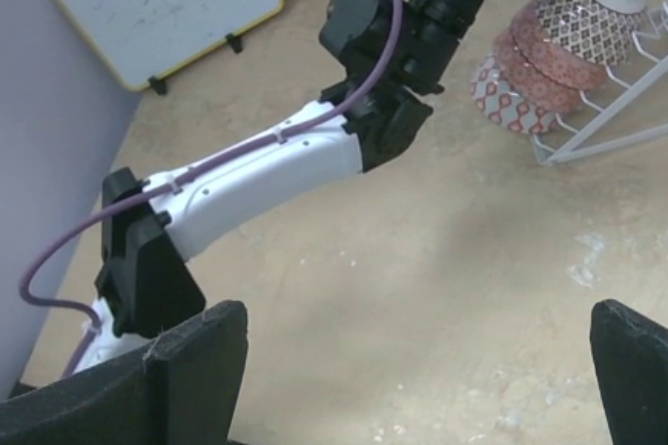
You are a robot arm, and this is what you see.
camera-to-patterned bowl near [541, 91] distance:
607mm
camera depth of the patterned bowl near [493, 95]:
637mm
